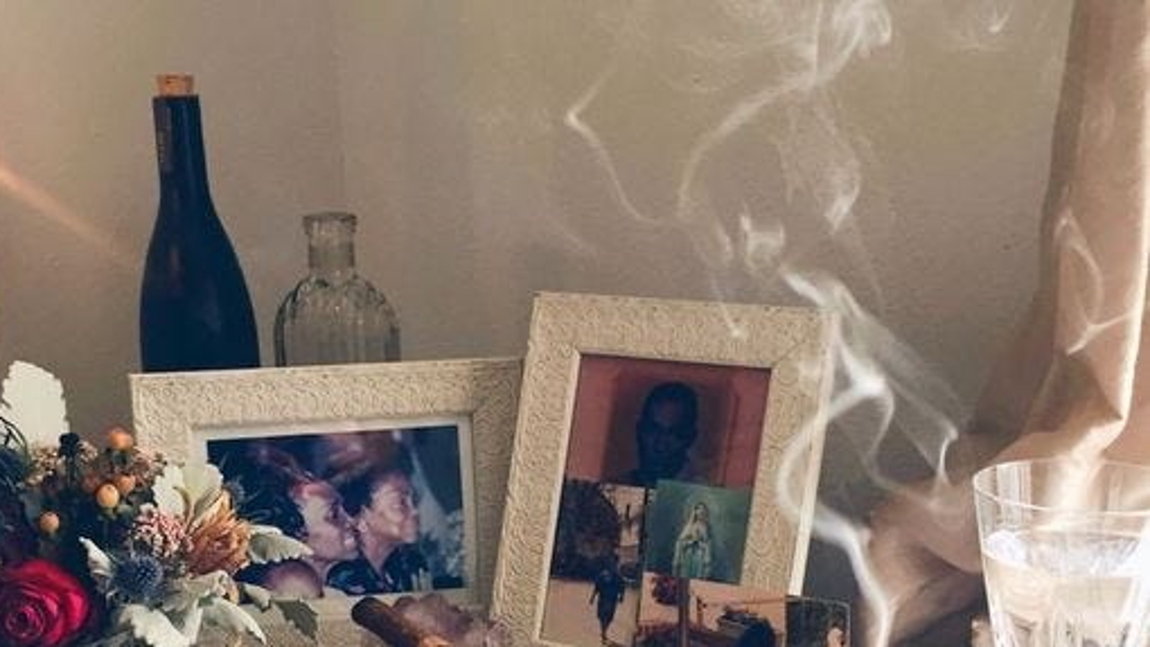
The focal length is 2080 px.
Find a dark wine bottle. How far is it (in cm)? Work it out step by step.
Pixel: (190, 255)
Endpoints: (172, 77), (201, 368)
Apparent span = sqrt((201 - 172)^2 + (368 - 77)^2) = 292 px
Physical span ≈ 18.3 cm
Depth = focal length * physical span / apparent span = 2080 * 18.3 / 292 = 130.4 cm
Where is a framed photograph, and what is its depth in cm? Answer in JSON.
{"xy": [637, 445], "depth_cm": 121.2}
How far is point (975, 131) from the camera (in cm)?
118.0
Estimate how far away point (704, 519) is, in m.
1.19
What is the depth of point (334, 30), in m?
1.49
